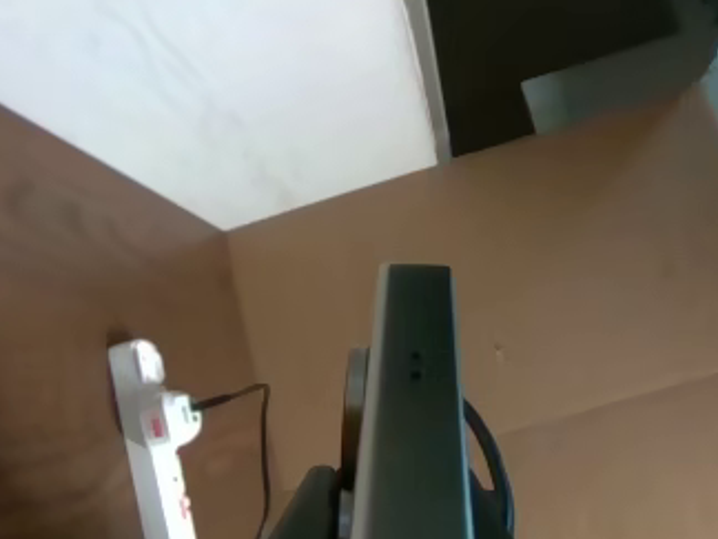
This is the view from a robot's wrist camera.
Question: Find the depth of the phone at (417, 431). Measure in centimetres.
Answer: 8.4

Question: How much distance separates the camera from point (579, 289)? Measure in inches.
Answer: 40.1

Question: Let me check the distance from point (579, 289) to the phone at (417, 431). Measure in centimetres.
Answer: 98.5

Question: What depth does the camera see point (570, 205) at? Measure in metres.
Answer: 1.039

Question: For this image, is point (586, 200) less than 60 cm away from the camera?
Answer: Nope

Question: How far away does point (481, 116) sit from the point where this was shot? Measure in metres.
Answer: 0.974

